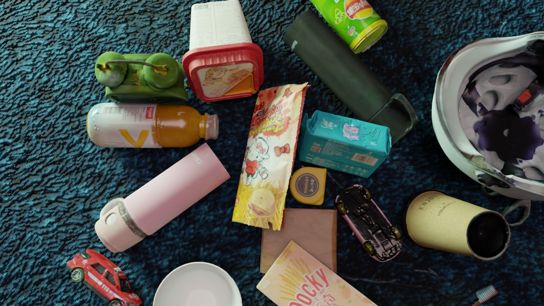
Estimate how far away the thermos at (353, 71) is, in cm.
60.5
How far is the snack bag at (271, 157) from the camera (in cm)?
56.7
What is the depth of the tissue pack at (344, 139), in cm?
57.8
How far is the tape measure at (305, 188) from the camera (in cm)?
59.9
